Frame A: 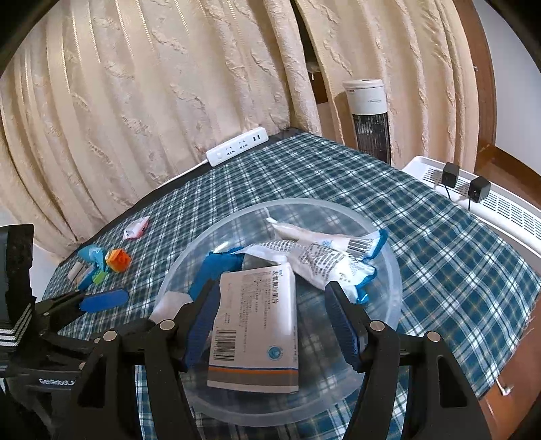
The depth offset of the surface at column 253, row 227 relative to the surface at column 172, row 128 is -24 cm.
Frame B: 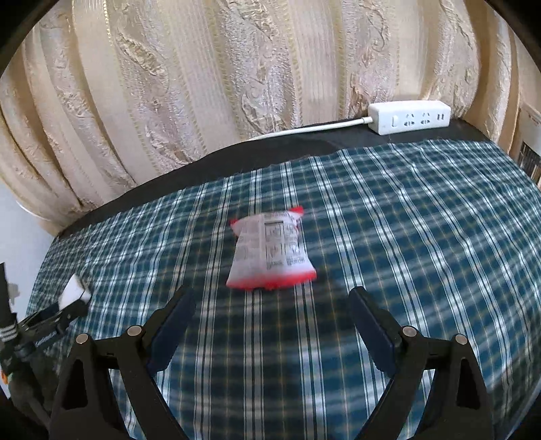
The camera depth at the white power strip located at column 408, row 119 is 24 cm.
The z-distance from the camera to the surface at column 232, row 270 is 15 cm.
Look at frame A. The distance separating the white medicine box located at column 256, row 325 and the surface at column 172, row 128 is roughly 57 cm.
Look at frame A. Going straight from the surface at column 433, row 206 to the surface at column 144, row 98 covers 67 cm.
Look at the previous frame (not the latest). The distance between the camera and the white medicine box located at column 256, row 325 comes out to 14 cm.
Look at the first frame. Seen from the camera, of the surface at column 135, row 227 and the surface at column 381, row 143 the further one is the surface at column 381, row 143.
